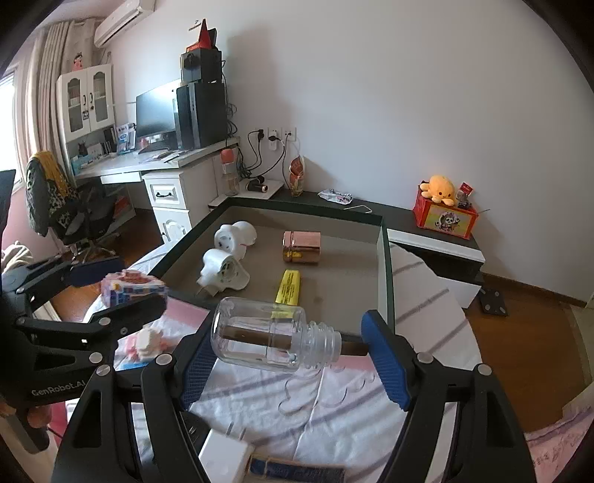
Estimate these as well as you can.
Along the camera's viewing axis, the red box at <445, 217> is 37 inches out.
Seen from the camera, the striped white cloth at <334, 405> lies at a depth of 7 inches.
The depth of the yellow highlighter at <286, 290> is 11 inches.
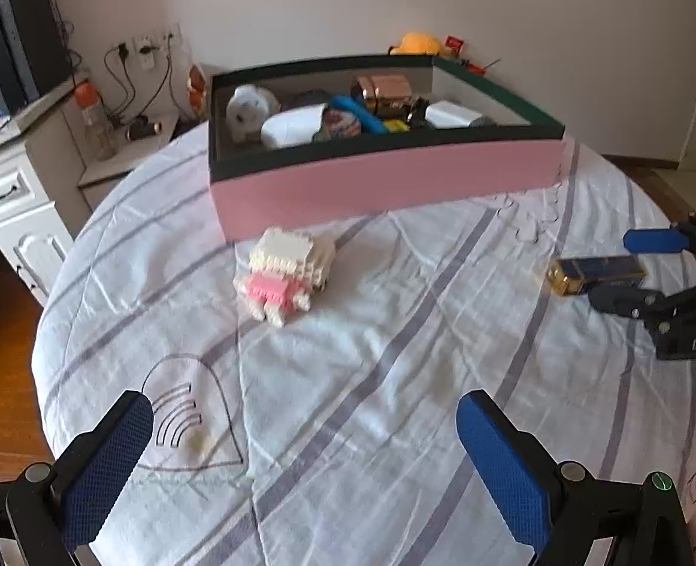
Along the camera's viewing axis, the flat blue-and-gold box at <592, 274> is 8 inches out.
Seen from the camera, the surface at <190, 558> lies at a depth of 4 inches.
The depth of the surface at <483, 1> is 43 inches.
